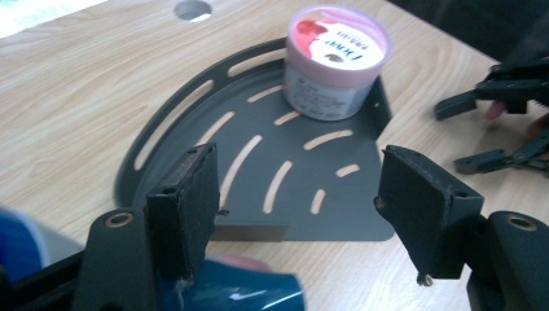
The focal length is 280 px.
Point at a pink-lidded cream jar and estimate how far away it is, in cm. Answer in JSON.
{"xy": [338, 46], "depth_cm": 25.0}
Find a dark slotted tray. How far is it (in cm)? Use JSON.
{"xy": [295, 158], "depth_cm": 26.6}
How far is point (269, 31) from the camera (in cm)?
36.8
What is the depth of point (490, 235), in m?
0.062
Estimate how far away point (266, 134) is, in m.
0.278
